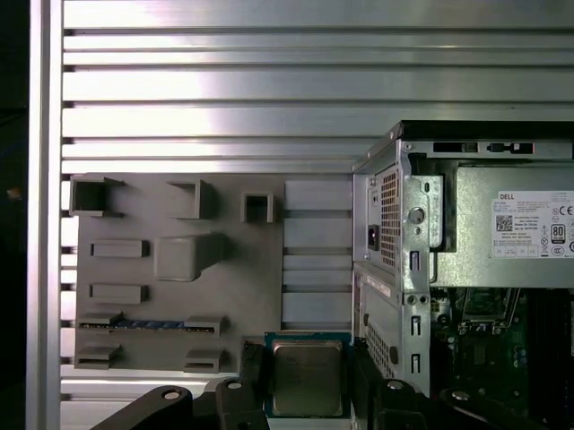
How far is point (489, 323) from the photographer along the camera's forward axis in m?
0.36

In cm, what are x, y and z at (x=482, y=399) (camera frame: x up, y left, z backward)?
(-5.3, -5.7, -10.2)

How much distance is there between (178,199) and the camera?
14.72 inches

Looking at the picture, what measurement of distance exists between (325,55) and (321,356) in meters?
0.33

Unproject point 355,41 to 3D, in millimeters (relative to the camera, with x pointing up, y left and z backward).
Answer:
(192, -74, -381)

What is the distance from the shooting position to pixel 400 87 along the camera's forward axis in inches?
14.94

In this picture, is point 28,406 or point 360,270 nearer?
point 360,270

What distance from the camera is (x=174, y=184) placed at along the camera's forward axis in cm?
35.0

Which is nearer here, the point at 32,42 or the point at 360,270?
the point at 360,270

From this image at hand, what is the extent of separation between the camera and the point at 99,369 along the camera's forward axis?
1.245 ft

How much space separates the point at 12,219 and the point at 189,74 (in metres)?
1.21

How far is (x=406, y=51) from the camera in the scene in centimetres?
38.0

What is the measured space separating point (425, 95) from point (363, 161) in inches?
5.19

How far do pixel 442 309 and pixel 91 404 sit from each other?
0.39 m

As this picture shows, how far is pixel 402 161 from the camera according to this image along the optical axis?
0.21 m

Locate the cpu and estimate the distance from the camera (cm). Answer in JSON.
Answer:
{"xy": [308, 375], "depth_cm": 14.5}

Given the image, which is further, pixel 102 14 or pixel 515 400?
pixel 102 14

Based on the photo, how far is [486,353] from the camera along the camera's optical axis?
359mm
